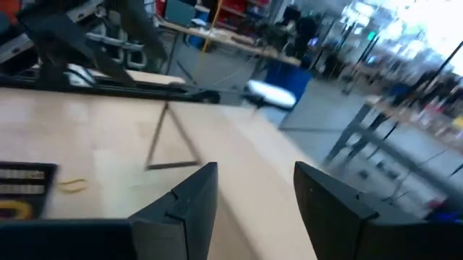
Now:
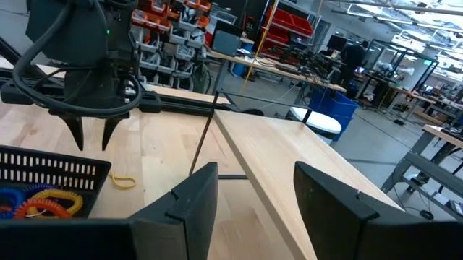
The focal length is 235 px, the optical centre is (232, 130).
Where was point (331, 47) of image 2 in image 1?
[286, 18]
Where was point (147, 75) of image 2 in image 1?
[93, 48]
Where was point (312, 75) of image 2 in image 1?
[268, 48]
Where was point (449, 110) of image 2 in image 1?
[386, 81]
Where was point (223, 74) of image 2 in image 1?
[179, 46]
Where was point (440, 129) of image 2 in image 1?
[376, 101]
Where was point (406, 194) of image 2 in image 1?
[348, 158]
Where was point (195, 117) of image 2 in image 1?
[149, 101]
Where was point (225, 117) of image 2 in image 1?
[179, 110]
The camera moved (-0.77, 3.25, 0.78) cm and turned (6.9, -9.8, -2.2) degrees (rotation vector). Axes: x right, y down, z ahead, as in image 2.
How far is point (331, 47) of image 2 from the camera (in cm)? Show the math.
Match in image 1: (286, 18)
Lens distortion: small
Without the rotation = (286, 18) rotated by (-6.9, 9.8, 2.2) degrees = (331, 49)
Disparity in y = 49 - 47 = 2 px, too small to triangulate
Depth ≈ 446.8 cm
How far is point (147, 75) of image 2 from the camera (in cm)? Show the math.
Match in image 1: (93, 48)
Lens distortion: small
Without the rotation = (93, 48) rotated by (-6.9, 9.8, 2.2) degrees = (149, 80)
Disparity in y = 80 - 75 = 5 px, too small to triangulate
Depth ≈ 220.5 cm
